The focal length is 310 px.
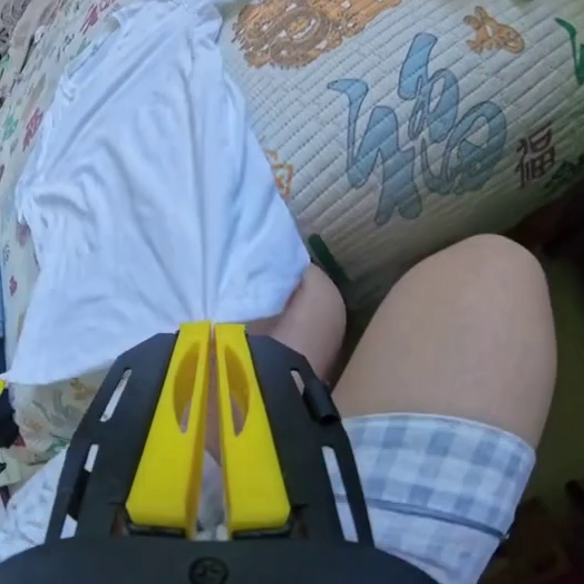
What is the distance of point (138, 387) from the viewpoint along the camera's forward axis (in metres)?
0.077

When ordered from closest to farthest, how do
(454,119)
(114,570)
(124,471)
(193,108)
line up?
(114,570) → (124,471) → (454,119) → (193,108)

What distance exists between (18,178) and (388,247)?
797 millimetres

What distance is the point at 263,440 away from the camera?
0.071 metres

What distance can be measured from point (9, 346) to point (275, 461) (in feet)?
2.328

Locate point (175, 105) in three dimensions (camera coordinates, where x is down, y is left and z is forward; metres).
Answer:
(-0.204, 0.112, 0.291)

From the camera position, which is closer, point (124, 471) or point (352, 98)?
point (124, 471)

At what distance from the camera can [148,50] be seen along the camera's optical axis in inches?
13.46

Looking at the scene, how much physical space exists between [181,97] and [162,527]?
36.4cm

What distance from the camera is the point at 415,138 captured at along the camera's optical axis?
219 mm

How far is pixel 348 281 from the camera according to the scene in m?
0.335

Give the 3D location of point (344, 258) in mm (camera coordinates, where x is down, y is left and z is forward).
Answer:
(-32, -50, 297)

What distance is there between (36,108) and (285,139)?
78.8cm

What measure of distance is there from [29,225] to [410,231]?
2.027 ft

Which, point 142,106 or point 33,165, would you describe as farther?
point 33,165

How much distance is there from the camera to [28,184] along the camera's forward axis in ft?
1.591

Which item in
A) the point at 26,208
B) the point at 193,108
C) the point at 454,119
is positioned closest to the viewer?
the point at 454,119

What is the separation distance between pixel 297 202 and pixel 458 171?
13.4 centimetres

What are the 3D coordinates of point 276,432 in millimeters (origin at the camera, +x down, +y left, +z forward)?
(35, 3, 73)

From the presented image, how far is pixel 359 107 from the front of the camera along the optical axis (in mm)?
221

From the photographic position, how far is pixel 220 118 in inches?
10.15

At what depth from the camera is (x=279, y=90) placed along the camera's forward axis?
245mm

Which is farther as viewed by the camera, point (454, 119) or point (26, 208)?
point (26, 208)
